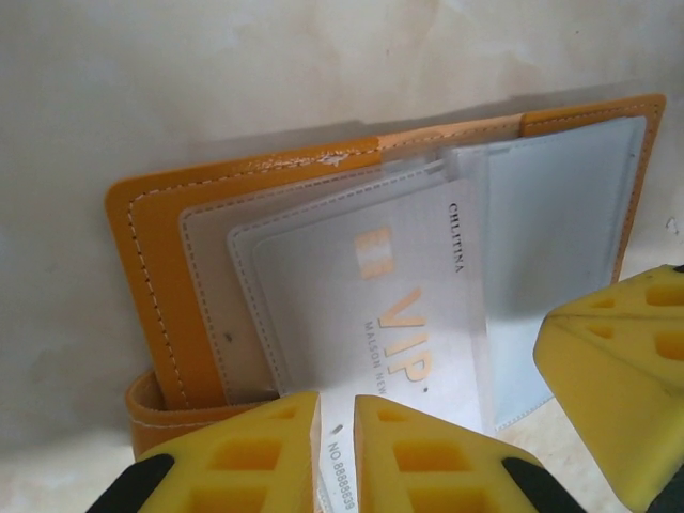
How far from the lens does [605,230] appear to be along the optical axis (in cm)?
13.4

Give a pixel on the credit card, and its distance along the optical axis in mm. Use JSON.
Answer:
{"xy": [395, 310], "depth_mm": 106}

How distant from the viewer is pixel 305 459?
6.4cm

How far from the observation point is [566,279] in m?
0.132

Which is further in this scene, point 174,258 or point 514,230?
point 514,230

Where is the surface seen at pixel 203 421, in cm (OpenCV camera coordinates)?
(-2.7, 3.3, 8.6)

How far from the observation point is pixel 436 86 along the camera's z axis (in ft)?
0.338

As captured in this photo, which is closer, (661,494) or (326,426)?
(661,494)

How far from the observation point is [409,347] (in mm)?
111

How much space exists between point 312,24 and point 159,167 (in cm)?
4.3

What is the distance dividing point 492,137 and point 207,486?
0.329ft

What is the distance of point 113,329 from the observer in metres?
0.087

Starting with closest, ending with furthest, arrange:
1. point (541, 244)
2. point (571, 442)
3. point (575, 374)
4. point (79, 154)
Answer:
1. point (79, 154)
2. point (575, 374)
3. point (541, 244)
4. point (571, 442)

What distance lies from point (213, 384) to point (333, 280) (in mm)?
36

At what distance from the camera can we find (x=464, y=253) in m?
0.110

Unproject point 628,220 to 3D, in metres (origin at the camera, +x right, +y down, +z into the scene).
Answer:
(0.099, -0.013, 0.140)

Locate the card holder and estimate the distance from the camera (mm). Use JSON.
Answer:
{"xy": [151, 278], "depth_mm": 83}

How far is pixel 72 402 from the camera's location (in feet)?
0.287

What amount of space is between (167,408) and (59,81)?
2.64 inches
